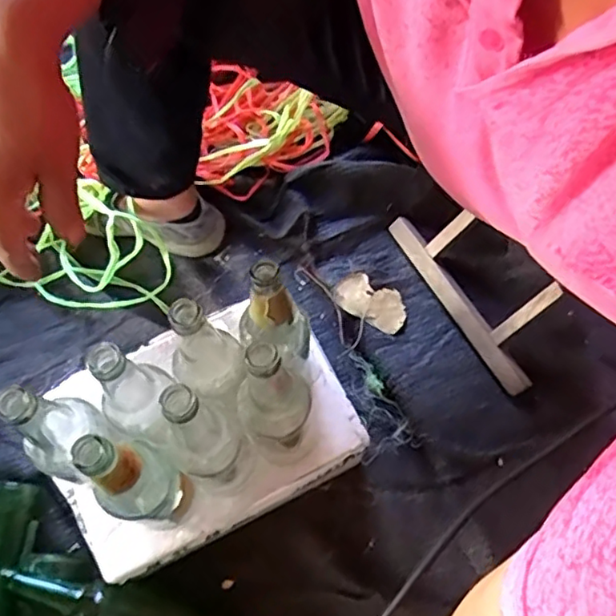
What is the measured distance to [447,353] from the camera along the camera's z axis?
2.686 ft

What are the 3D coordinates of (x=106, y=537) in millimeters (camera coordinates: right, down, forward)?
(-212, 241, 630)

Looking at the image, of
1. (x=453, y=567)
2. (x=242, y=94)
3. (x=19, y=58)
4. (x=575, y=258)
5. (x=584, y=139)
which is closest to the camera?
(x=584, y=139)

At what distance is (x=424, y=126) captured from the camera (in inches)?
15.22

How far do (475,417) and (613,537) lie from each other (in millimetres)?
546

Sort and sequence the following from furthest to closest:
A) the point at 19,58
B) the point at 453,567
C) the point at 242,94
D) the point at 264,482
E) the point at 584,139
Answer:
1. the point at 242,94
2. the point at 453,567
3. the point at 264,482
4. the point at 19,58
5. the point at 584,139

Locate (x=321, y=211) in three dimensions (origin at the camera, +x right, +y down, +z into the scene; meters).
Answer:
(0.020, -0.143, 0.890)

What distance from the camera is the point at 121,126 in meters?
0.639

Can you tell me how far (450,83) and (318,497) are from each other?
56.4cm

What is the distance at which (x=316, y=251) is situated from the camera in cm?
87.9

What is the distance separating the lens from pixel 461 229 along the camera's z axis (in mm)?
830

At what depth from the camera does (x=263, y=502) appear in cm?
64.3

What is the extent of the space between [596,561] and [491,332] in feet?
1.898

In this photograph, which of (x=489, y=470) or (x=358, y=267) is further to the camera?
(x=358, y=267)

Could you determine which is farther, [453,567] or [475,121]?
[453,567]

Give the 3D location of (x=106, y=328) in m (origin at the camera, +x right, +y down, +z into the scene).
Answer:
(-0.288, 0.030, 0.857)

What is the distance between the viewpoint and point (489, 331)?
2.638 ft

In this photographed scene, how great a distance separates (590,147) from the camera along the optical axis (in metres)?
0.235

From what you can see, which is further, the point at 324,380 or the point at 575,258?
the point at 324,380

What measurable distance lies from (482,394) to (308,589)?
12.92 inches

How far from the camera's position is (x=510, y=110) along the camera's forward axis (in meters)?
0.286

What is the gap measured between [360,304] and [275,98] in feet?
1.223

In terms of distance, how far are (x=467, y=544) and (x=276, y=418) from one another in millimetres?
349
